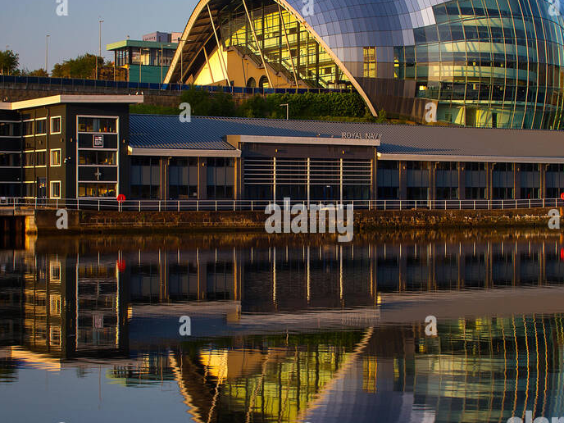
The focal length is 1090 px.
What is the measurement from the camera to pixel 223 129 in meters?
75.4

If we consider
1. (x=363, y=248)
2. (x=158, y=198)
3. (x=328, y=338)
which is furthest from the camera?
(x=158, y=198)

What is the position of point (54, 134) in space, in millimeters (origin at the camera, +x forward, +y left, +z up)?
(67752, 13936, 4684)

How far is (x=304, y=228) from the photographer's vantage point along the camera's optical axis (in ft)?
228

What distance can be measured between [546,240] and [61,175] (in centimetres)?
2905

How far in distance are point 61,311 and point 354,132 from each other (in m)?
52.7

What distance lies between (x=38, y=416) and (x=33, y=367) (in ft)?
13.5

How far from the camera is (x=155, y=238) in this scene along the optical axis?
2401 inches

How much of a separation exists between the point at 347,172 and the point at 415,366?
56645mm

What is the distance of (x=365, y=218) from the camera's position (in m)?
70.9

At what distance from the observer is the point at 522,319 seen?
26.2 metres

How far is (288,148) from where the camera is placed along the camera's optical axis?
7357 centimetres

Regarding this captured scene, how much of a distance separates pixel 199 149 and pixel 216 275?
32.4 metres

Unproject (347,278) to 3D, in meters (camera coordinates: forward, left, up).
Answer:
(37.14, -2.22, -2.27)

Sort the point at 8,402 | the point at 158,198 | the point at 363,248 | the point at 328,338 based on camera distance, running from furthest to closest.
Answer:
the point at 158,198 > the point at 363,248 > the point at 328,338 > the point at 8,402

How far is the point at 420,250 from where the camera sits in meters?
53.1

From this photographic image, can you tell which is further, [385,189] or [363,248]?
[385,189]

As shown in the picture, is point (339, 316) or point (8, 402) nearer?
point (8, 402)

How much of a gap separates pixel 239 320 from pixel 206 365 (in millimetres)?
6284

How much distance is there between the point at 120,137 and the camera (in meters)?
67.2

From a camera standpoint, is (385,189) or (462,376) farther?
(385,189)

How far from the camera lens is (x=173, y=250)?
51705 mm

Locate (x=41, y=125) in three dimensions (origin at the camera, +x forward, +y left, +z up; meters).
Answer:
(69.82, 15.18, 5.39)
